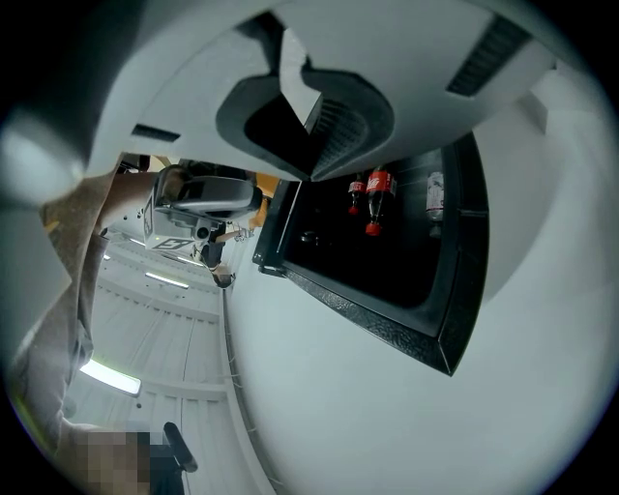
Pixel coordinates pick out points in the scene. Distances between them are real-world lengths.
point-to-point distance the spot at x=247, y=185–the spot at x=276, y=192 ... 26.9 cm.
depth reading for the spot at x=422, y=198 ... 38.3 cm.
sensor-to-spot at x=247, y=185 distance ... 12.5 cm.
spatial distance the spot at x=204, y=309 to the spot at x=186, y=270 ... 246.2 cm.
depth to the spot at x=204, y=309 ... 289.1 cm.
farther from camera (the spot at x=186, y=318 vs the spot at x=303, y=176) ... The spot at x=186, y=318.
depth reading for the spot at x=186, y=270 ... 428.0 cm.
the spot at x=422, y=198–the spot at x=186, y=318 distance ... 387.3 cm.
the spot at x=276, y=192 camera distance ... 37.5 cm.
